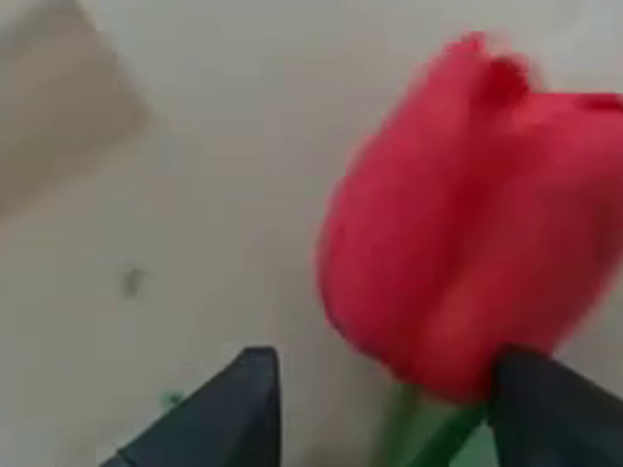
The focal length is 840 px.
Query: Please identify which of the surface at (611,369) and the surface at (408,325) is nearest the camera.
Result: The surface at (408,325)
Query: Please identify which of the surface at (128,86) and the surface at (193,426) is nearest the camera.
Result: The surface at (193,426)
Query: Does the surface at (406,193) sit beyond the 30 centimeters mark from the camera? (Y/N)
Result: N
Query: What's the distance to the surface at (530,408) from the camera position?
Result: ~9.0 centimeters
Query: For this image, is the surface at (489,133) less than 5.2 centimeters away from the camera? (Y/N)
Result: N
